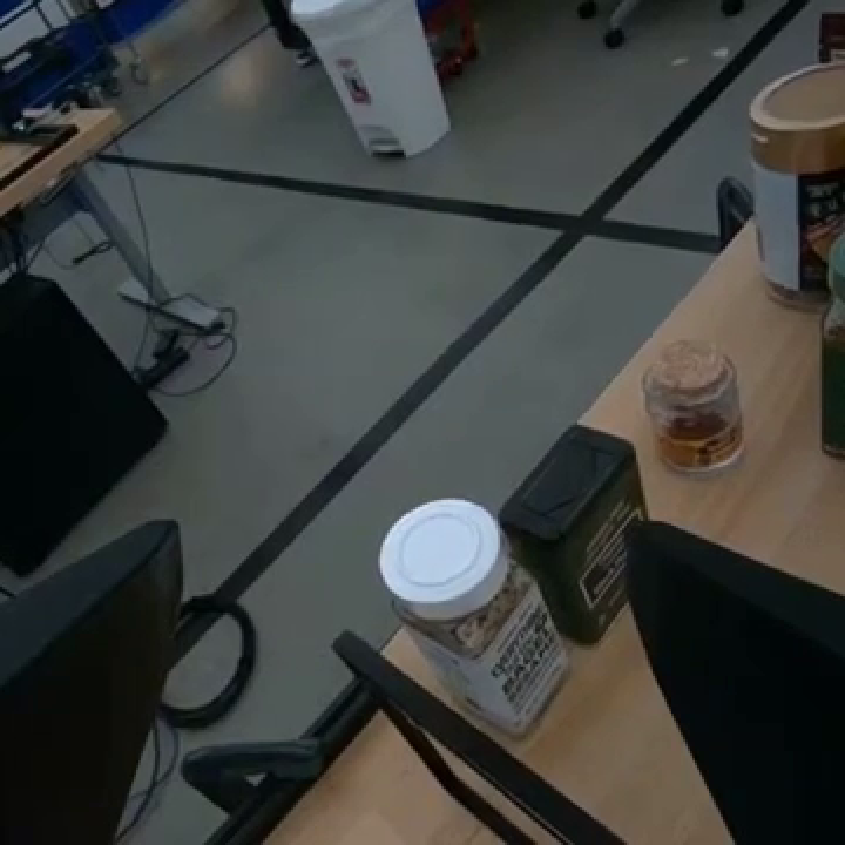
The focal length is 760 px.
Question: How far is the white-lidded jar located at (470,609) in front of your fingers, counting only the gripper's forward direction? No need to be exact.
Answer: The gripper's remaining advance to be level with the white-lidded jar located at (470,609) is 125 mm.

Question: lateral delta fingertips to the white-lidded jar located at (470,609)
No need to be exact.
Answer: The arm's lateral step to align the jaws with the white-lidded jar located at (470,609) is 34 mm to the right.

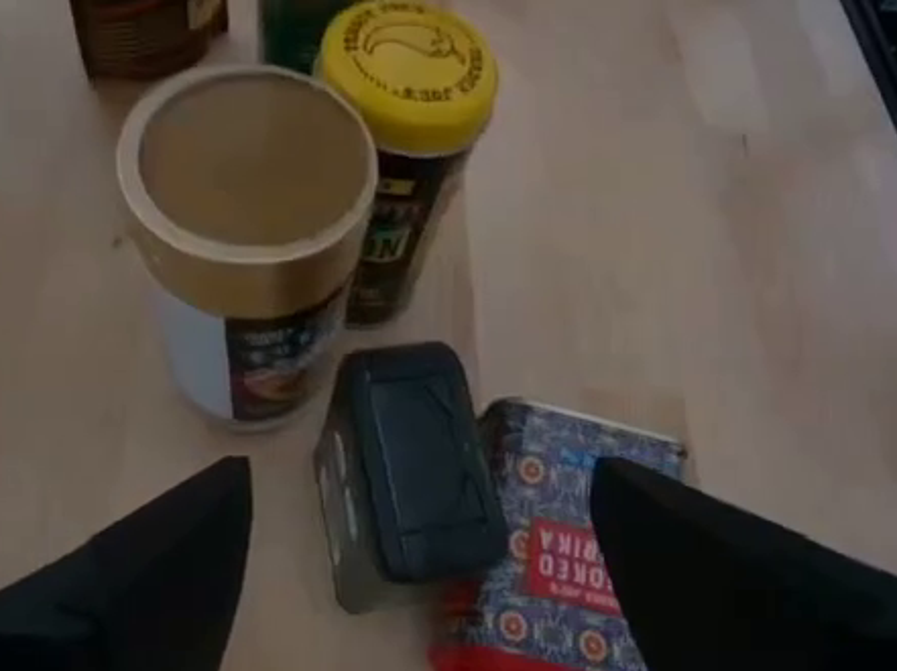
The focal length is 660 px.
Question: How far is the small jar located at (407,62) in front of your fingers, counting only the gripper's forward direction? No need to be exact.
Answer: The gripper's remaining advance to be level with the small jar located at (407,62) is 88 mm.

